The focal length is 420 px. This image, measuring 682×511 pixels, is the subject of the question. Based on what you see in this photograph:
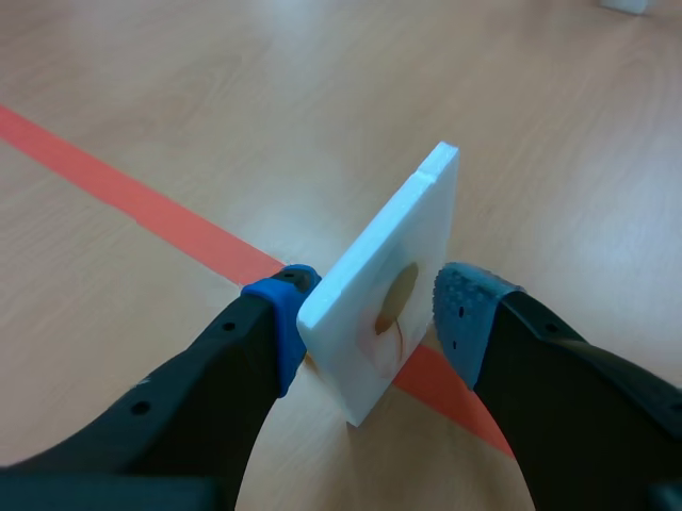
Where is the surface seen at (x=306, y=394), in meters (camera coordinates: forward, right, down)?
(0.148, -0.013, 0.046)

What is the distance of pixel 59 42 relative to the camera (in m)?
0.295

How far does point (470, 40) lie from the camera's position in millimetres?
253

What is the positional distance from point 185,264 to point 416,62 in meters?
0.176

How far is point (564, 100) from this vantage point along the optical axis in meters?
0.218

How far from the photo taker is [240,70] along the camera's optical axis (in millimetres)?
257

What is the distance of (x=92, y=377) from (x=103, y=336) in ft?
0.054

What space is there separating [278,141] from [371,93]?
0.061m

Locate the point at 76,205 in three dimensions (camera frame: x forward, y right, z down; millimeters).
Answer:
(208, -134, -29)

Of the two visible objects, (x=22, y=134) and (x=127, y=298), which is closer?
(x=127, y=298)

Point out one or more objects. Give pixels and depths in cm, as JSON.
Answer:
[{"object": "leaf card", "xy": [388, 257], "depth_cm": 10.6}]

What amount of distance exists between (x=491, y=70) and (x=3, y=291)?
0.883ft

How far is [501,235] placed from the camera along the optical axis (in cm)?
17.7

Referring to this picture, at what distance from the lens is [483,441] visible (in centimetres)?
13.5

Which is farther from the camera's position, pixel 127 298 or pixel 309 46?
pixel 309 46

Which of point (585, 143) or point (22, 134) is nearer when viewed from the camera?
point (585, 143)

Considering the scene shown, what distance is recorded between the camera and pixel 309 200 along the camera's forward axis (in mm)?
196

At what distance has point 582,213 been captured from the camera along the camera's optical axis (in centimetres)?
17.9
